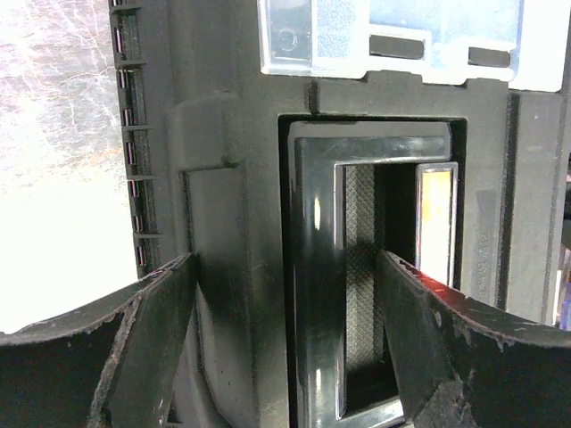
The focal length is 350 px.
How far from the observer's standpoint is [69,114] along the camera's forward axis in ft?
0.84

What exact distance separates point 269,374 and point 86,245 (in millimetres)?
221

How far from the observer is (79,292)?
0.901ft

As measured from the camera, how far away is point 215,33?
3.92 inches

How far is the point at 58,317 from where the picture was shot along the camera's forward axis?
0.08 meters

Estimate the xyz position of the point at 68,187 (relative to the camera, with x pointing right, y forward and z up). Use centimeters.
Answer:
(-16.8, 26.1, 2.1)

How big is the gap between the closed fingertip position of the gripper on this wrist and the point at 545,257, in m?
0.12

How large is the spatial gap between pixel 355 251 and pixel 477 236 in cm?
5.1

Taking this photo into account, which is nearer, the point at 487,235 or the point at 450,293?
the point at 450,293

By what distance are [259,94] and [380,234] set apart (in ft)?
0.24

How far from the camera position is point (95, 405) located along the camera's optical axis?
71mm

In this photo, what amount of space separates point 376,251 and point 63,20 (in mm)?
270

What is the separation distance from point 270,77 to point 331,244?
0.05 m

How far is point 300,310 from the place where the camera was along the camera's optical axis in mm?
114

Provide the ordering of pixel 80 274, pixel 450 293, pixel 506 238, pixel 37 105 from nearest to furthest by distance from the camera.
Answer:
pixel 450 293 < pixel 506 238 < pixel 37 105 < pixel 80 274

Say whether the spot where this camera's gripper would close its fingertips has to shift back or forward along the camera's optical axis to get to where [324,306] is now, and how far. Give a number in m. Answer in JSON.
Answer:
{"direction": "back", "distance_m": 0.033}

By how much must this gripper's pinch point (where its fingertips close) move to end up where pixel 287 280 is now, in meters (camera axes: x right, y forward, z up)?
(0.001, -0.035, -0.002)

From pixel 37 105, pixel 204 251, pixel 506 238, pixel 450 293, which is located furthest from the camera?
pixel 37 105

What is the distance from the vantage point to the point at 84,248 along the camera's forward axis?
272 millimetres

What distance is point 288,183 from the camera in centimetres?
10.8

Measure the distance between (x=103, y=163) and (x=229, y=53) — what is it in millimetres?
214

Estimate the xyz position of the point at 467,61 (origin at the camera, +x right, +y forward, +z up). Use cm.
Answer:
(6.4, 12.5, 5.6)

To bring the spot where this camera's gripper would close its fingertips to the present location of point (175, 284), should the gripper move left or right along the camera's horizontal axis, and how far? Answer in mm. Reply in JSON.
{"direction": "left", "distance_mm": 38}

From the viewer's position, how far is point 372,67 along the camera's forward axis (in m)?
0.11

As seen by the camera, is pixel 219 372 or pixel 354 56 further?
pixel 219 372

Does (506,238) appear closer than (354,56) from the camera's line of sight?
No

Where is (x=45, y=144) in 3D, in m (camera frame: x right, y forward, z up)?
(-0.179, 0.252, 0.051)
